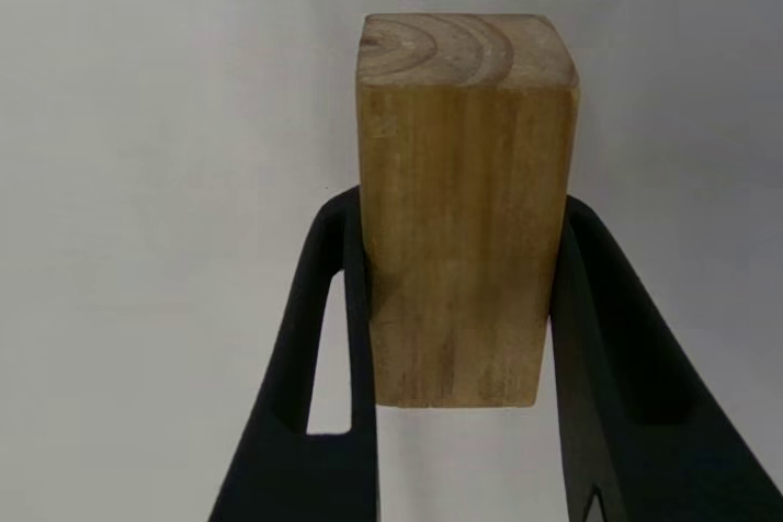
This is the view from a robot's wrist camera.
What is the length of the light-wood arched block at its widest or tallest, whichever is longer? Measure in inches.
=> 2.6 inches.
Could you tell me the width of the light-wood arched block? Measure in inches.
=> 1.2 inches.
From where this photo was taken, how far away is the light-wood arched block? Measure in inches.
=> 4.0 inches.
